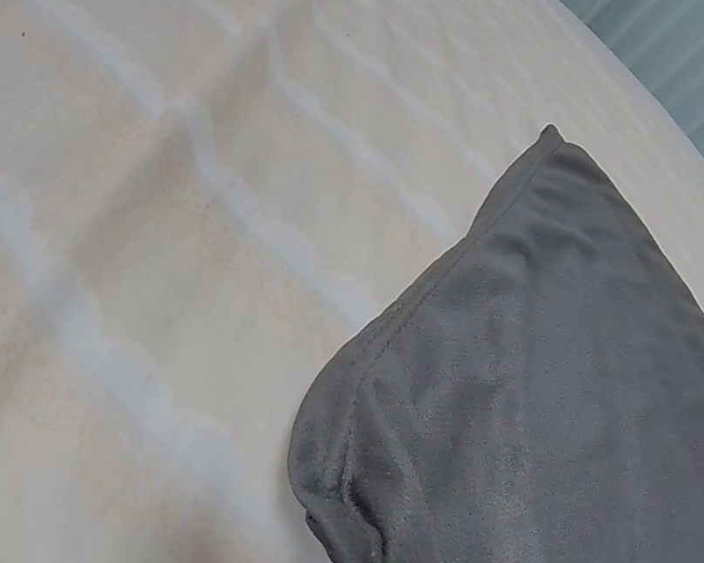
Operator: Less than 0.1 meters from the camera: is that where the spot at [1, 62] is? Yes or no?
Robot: No.
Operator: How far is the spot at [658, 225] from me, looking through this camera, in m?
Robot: Somewhere near 0.413 meters.
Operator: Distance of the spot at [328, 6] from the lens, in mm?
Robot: 296 millimeters.
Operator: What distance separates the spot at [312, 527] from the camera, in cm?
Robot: The camera is 11.0 centimeters from the spot at [312, 527].
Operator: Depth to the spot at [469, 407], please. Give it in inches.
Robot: Its depth is about 6.0 inches.
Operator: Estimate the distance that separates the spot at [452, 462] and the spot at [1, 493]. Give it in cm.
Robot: Straight line: 13.0 centimeters.
